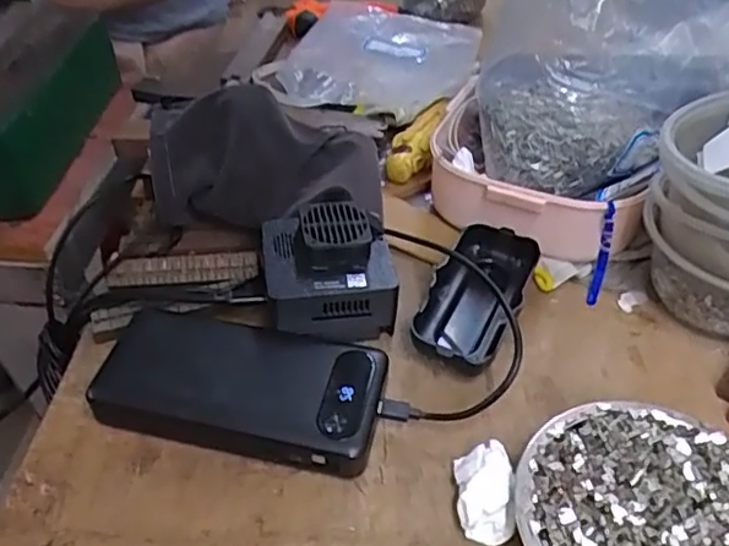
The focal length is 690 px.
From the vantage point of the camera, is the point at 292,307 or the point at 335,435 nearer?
the point at 335,435

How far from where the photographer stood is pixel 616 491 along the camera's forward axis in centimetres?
31.7

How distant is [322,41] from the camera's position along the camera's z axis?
648 millimetres

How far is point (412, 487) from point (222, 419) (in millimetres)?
103

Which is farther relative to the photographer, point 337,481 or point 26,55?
point 26,55

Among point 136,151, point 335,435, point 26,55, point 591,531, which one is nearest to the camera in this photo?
point 591,531

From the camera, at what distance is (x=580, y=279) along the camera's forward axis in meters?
0.455

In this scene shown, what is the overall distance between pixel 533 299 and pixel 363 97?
228mm

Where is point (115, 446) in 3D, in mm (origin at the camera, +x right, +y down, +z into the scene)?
(-136, 95, 367)

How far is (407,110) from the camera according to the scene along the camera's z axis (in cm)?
54.1

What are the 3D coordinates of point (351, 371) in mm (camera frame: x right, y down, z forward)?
(-7, 53, 370)

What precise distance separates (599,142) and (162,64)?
804 mm

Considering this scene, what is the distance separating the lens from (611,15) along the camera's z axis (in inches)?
16.44

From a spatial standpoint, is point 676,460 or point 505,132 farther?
point 505,132

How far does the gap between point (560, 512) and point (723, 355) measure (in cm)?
16.8

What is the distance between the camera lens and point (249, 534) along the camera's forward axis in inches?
13.11

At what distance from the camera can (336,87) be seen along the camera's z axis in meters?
0.570

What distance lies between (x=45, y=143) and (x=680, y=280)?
1.652 feet

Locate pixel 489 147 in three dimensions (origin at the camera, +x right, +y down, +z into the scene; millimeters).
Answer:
(84, -85, 467)

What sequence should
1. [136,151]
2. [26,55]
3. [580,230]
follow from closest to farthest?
[580,230], [136,151], [26,55]

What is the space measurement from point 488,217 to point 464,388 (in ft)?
0.399

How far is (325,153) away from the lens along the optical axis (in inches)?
18.11

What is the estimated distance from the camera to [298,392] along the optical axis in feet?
1.173
